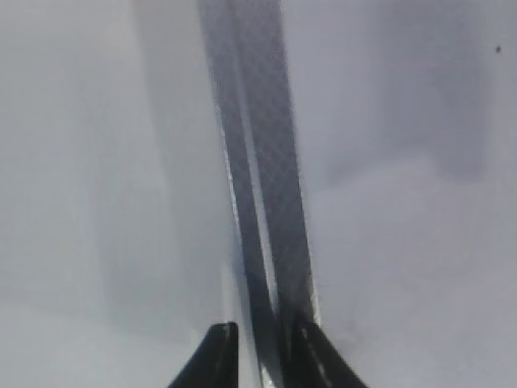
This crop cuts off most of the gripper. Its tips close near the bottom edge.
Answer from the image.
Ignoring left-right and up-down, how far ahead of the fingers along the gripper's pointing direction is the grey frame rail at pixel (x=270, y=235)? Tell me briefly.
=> Around 11 millimetres to go.
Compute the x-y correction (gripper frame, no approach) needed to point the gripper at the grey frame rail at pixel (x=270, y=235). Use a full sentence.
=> Move the gripper 1 millimetre to the right and 32 millimetres up.
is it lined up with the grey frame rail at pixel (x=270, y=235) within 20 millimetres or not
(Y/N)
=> N
